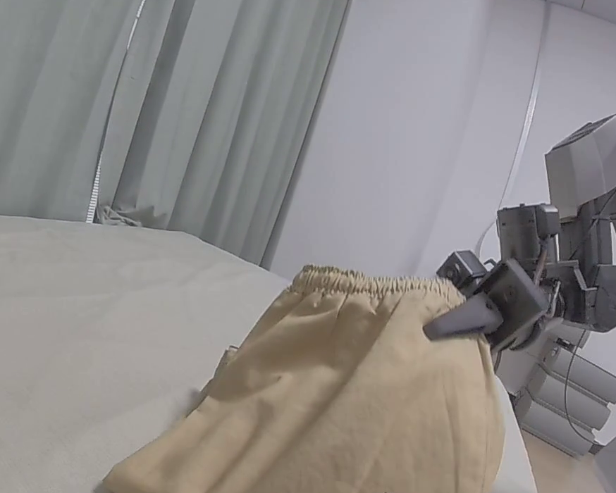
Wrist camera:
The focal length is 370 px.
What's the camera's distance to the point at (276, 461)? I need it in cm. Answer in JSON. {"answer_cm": 19.9}
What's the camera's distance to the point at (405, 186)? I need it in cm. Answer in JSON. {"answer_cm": 225.4}
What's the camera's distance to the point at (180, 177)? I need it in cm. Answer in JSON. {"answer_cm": 159.3}
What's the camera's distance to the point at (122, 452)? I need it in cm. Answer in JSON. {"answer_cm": 24.0}
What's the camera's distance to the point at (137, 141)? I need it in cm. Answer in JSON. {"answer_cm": 134.0}
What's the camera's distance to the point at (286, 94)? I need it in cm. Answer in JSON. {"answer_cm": 201.3}
